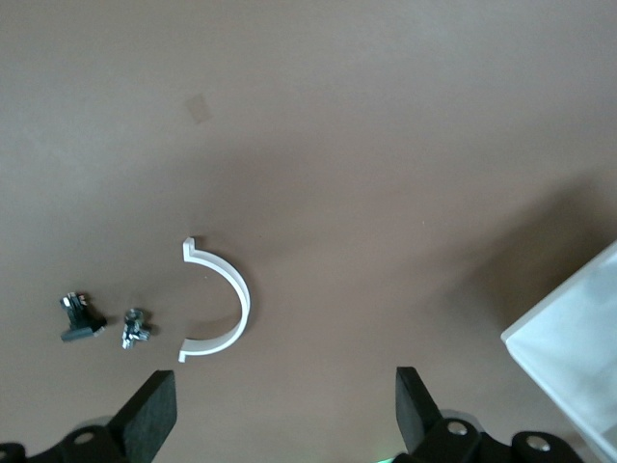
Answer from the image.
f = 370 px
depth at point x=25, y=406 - 60cm
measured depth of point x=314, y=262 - 51cm
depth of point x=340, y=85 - 43cm
